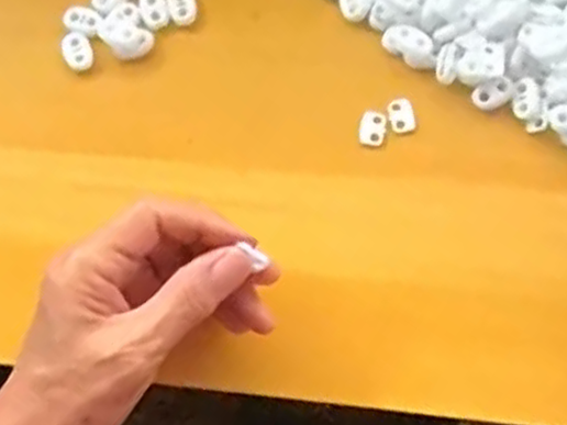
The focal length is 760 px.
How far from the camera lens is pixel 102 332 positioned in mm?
305

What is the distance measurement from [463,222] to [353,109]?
0.083 m

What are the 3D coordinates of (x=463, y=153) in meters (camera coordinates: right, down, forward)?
(0.095, -0.031, 0.402)

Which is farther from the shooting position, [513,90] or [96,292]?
[513,90]

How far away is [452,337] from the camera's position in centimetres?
39.3

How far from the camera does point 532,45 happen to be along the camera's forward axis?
0.396 metres

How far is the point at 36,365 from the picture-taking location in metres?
0.308

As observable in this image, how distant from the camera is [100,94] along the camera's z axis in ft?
1.350

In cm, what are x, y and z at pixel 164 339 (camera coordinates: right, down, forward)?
(-4.9, 5.2, 30.9)

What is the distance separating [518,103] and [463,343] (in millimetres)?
129

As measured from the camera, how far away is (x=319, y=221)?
39.8 centimetres

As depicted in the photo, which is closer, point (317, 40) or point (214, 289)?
point (214, 289)

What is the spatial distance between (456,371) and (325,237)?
9.7 cm

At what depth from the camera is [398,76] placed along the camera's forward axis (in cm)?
41.0

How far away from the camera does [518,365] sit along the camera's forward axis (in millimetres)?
386

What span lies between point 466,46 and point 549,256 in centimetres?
11.8

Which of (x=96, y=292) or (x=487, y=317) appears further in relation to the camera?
(x=487, y=317)

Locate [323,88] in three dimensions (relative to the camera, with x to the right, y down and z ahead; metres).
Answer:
(0.022, -0.067, 0.408)

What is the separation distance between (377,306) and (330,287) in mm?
27

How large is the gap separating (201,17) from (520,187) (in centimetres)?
19.6

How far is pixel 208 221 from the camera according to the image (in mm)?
321
